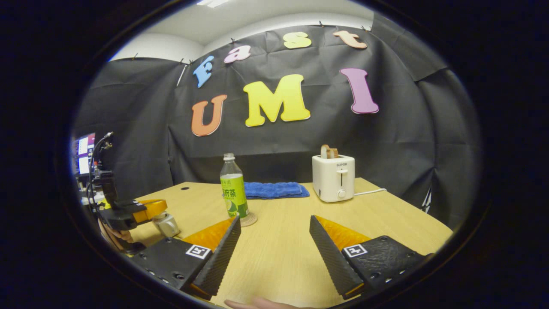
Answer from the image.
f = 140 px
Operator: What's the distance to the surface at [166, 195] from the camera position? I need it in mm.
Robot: 550 mm
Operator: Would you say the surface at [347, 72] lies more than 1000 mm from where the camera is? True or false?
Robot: false
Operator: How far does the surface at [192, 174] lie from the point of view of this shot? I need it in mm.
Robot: 915 mm
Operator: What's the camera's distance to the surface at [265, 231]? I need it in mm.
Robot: 299 mm
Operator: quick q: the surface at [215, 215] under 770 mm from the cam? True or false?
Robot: true
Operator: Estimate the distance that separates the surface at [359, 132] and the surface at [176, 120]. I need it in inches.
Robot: 51.8 in
